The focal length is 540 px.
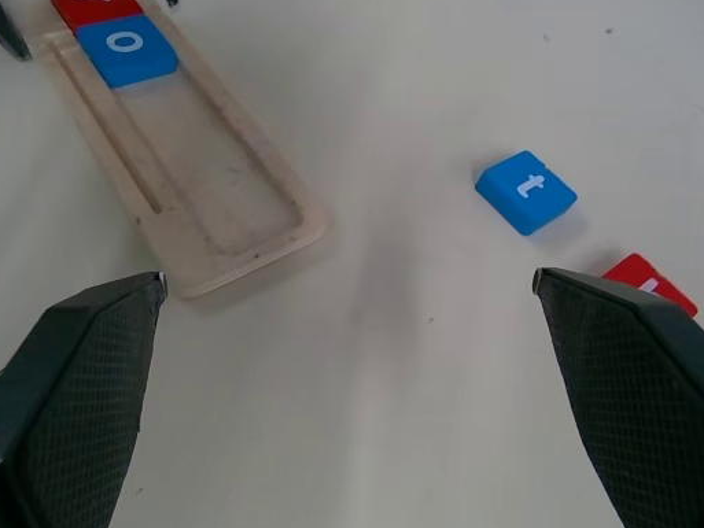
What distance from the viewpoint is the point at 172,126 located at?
21.3 cm

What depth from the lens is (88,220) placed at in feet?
0.609

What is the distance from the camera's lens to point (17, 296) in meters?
0.168

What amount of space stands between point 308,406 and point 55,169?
0.423ft

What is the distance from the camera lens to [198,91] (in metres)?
0.226

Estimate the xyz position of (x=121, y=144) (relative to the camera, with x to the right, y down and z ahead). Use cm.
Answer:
(-8.8, -4.6, 20.1)

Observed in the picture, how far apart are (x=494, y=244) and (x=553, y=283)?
11.3 cm

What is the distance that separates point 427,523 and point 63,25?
249 mm

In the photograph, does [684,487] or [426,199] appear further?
[426,199]

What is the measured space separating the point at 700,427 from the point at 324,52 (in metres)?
0.235

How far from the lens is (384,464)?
159 millimetres

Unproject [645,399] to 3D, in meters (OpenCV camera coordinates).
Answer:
(0.038, 0.018, 0.072)

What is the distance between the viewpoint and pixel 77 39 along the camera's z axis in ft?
0.732

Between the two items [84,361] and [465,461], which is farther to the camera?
[465,461]

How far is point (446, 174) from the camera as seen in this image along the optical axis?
22.8 cm

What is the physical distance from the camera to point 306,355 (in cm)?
17.2

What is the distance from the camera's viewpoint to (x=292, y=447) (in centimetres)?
15.6

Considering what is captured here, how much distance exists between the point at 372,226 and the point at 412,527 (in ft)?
0.339

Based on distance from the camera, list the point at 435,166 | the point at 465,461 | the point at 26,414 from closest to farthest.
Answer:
the point at 26,414, the point at 465,461, the point at 435,166

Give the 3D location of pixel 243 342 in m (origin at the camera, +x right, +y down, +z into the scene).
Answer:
(-0.035, 0.025, 0.170)

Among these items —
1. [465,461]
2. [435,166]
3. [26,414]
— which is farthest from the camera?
[435,166]
